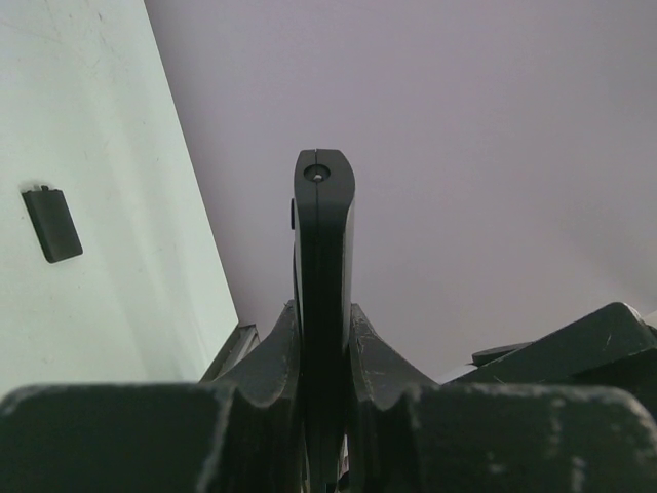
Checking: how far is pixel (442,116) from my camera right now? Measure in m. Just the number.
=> 0.696
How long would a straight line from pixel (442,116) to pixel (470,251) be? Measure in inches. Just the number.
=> 9.8
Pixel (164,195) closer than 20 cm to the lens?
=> Nope.
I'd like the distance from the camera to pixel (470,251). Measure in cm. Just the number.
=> 74.4
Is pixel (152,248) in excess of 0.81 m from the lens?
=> Nope.
